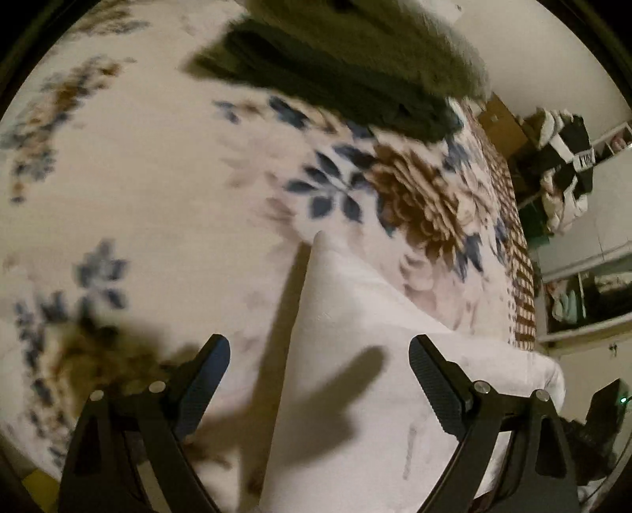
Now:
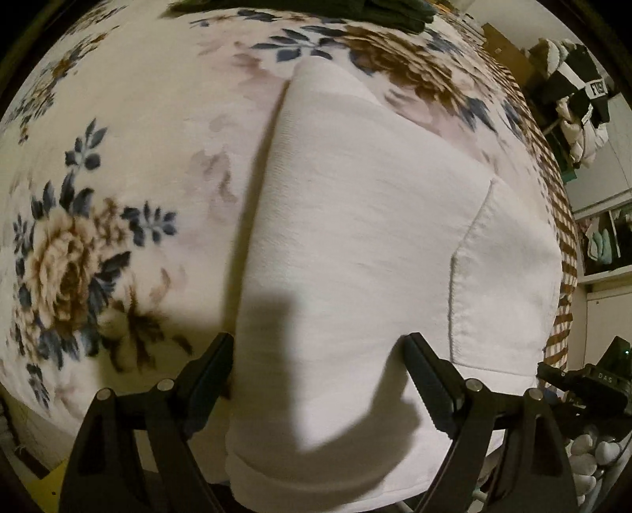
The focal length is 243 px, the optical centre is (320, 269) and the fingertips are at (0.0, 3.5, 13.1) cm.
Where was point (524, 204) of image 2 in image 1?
[489, 339]
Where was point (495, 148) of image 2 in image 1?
[478, 291]
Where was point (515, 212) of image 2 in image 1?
[480, 354]
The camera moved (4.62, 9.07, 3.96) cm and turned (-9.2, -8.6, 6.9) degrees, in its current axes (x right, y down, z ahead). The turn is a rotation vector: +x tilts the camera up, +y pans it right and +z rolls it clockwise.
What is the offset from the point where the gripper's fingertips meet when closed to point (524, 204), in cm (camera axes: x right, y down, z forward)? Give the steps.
In image 1: (489, 339)
Lens distortion: too large to triangulate
Estimated depth ≈ 17.3 cm
Right of the camera ≈ 20.5 cm
Down from the camera ≈ -6.5 cm
Offset = (right, down, depth) - fingertips = (20.5, -6.5, 17.3) - (0.0, 3.5, 13.1) = (20.5, -10.0, 4.2) cm
Between the fingers? no
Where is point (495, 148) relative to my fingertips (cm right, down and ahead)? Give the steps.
In image 1: (478, 291)
Lens distortion: too large to triangulate
Estimated depth ≈ 18.1 cm
Right of the camera ≈ 18.3 cm
Down from the camera ≈ -12.7 cm
Offset = (right, down, depth) - fingertips = (18.3, -12.7, 18.1) - (0.0, 3.5, 13.1) = (18.3, -16.2, 5.0) cm
Between the fingers? no
